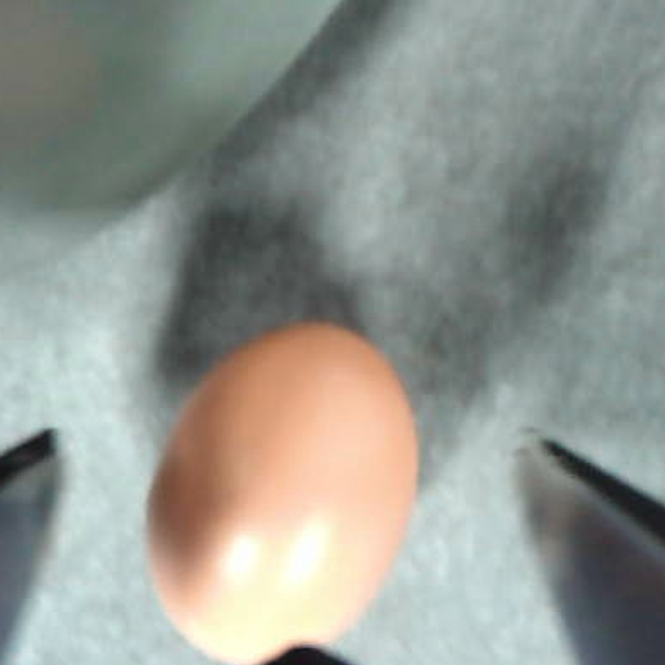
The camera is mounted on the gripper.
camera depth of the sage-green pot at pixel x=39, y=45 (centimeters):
5
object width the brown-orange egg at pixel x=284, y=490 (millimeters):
41
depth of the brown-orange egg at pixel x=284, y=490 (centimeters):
12
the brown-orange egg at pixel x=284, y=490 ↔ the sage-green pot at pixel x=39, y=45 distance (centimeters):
8
